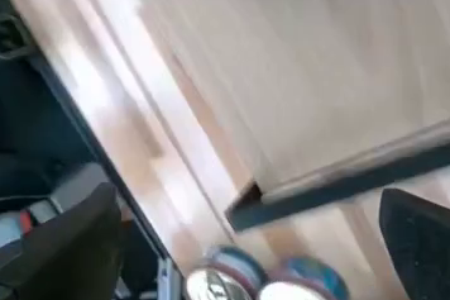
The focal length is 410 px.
**Question:** wrist camera: gripper needs up or down to point at the small round tin at pixel (225, 282)? Tell me briefly.
**Answer:** Down, in its own frame.

**Question:** Does the TCP fall short of the small round tin at pixel (225, 282) after 50 centimeters along its heading? (Y/N)
**Answer:** N

